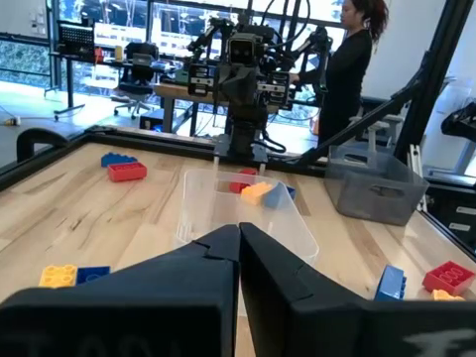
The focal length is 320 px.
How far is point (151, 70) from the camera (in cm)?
375.9
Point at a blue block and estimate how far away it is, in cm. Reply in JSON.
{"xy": [390, 291], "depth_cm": 35.7}
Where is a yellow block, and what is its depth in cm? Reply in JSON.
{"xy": [58, 277], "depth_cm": 31.0}
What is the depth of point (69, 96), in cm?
428.8
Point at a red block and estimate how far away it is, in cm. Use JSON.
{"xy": [449, 278], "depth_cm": 39.7}
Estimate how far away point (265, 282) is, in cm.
7.2
